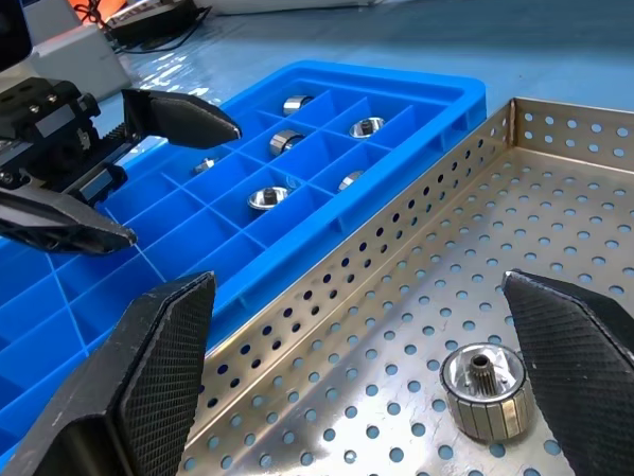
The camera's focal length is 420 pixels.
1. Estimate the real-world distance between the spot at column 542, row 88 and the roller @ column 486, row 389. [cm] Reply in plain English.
Going straight from the spot at column 542, row 88 to the roller @ column 486, row 389 covers 29.9 centimeters.
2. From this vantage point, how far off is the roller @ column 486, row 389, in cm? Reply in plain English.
The estimated depth of the roller @ column 486, row 389 from the camera is 16.6 centimeters.
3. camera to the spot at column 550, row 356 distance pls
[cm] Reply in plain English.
Looking through the camera, the spot at column 550, row 356 is about 8.2 centimeters away.
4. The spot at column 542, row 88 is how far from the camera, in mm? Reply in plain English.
From where the picture was taken, the spot at column 542, row 88 is about 360 millimeters away.
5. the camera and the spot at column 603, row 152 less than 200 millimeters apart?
No.
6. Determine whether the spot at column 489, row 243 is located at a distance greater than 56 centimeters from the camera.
No.
